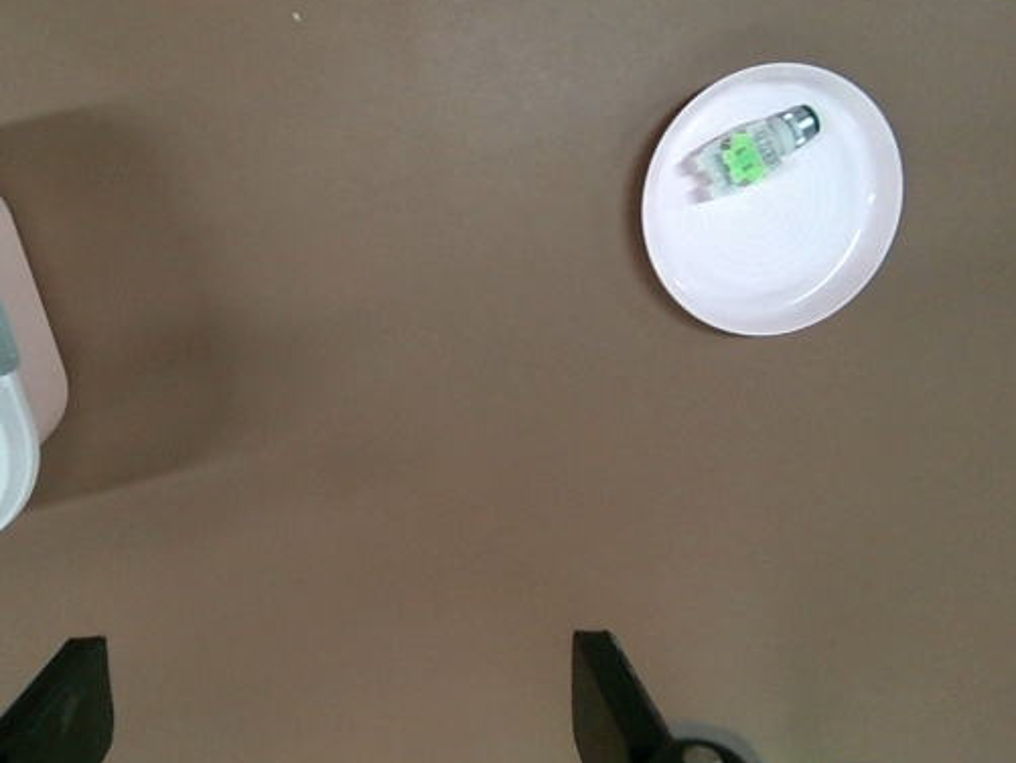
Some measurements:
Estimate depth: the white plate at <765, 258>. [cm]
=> About 56 centimetres.
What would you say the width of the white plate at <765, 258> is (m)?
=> About 0.18 metres, judging by the image.
